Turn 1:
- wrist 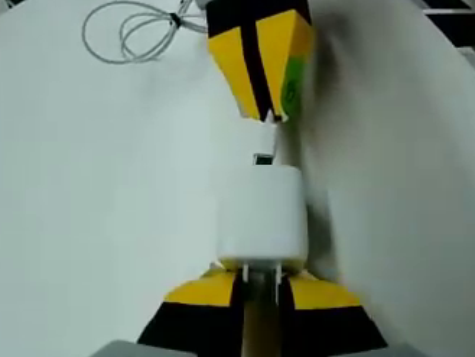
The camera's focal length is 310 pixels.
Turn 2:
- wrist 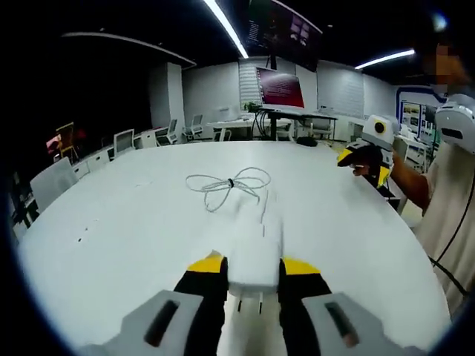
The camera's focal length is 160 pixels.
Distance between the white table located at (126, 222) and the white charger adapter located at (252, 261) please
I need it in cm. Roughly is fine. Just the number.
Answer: 27
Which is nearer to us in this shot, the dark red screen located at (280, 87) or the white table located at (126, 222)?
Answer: white table
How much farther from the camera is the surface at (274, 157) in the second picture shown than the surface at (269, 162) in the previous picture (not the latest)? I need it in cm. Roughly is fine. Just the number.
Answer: 36
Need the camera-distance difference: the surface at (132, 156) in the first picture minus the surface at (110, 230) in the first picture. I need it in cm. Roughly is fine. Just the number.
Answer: 3
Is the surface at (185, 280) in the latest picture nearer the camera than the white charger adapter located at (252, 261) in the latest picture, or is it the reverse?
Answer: surface at (185, 280) in the latest picture
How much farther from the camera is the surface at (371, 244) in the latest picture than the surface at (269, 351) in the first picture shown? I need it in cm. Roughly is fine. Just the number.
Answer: 4
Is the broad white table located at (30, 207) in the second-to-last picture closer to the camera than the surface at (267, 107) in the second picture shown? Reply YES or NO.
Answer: YES
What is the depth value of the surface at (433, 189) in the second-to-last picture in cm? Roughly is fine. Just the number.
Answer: 14
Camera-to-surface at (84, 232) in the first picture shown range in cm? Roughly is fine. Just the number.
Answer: 17
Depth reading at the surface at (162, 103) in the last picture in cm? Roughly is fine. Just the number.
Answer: 308
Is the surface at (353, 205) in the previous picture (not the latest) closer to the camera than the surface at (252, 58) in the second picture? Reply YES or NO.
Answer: YES
